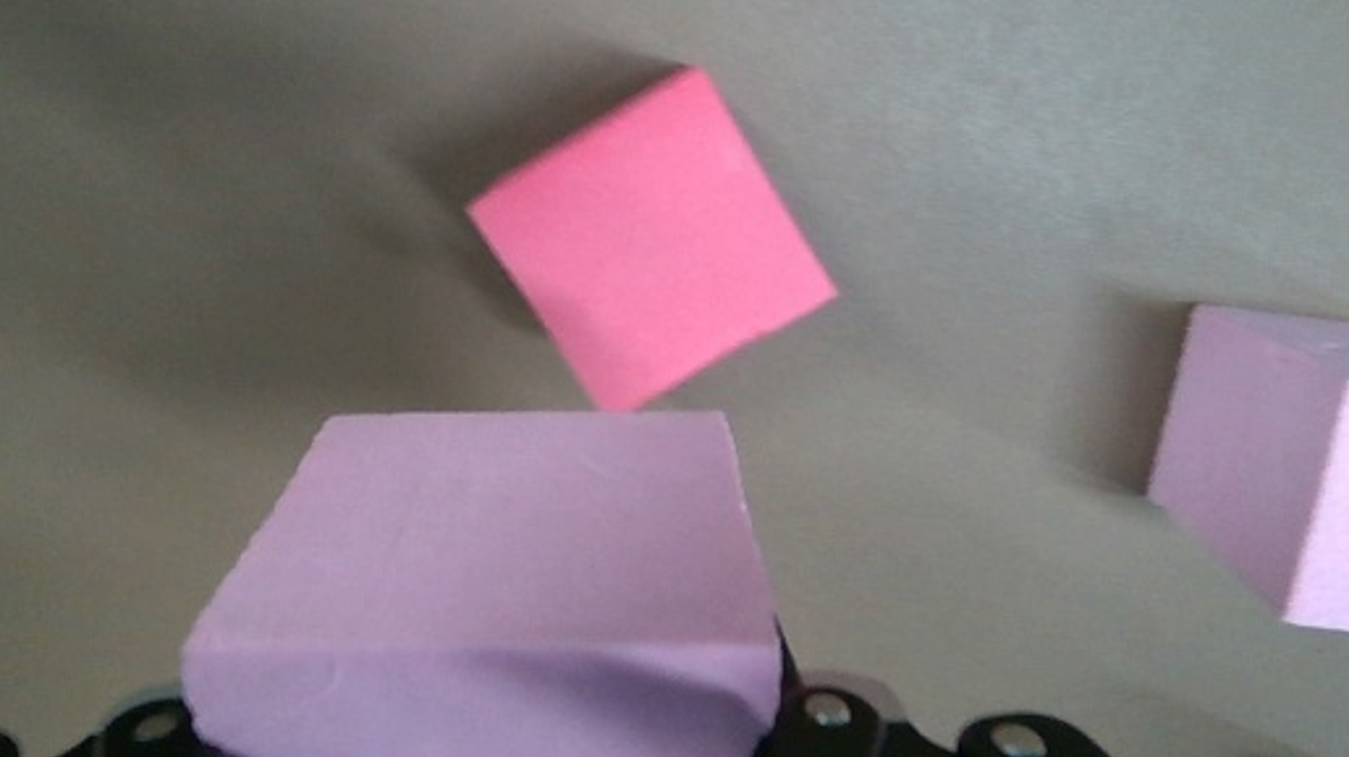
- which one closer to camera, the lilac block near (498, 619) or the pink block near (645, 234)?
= lilac block
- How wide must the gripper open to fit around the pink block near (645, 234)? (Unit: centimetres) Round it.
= 6
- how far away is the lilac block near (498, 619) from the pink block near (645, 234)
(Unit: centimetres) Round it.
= 13
